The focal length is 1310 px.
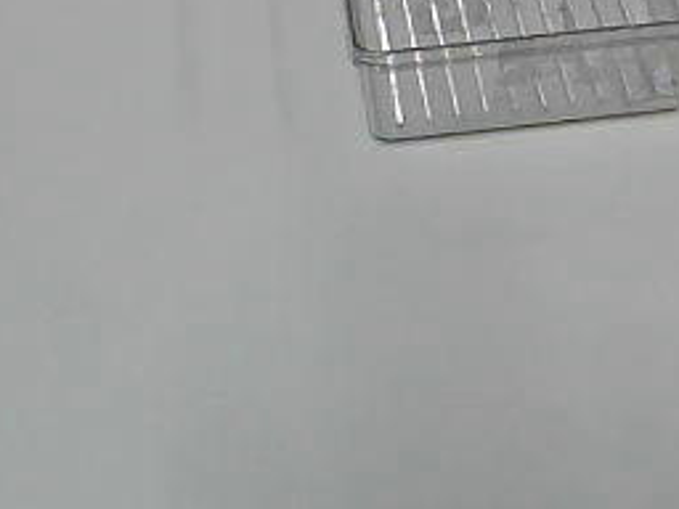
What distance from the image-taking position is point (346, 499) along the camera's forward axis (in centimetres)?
39.3

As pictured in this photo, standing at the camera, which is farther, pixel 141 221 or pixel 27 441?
pixel 141 221

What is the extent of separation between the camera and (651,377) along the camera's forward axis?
1.355 ft

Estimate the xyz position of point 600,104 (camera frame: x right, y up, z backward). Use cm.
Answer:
(9.7, 5.6, -47.8)

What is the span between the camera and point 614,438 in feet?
1.31

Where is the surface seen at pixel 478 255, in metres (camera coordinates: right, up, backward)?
(0.048, -0.001, -0.446)

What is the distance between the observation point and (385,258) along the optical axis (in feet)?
1.47

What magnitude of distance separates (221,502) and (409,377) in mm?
70

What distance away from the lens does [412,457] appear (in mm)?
400

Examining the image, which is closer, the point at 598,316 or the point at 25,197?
the point at 598,316

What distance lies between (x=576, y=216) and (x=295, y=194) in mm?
100

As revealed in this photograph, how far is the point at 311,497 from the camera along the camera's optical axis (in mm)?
394

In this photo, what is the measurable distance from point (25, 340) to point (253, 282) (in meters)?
0.07

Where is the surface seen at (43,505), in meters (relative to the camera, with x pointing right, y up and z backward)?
(-0.086, -0.073, -0.397)

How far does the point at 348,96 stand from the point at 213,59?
0.06 m

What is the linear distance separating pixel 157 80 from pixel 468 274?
0.487ft

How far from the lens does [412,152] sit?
18.75 inches

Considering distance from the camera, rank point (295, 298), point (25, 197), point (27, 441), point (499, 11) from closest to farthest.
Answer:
point (27, 441), point (295, 298), point (25, 197), point (499, 11)

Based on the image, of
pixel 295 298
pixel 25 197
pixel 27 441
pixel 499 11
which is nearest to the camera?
pixel 27 441

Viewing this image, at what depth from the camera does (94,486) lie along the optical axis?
400mm

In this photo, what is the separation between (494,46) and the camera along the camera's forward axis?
0.45 m

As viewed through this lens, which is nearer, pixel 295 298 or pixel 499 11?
pixel 295 298

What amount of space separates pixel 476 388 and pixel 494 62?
11.9 centimetres
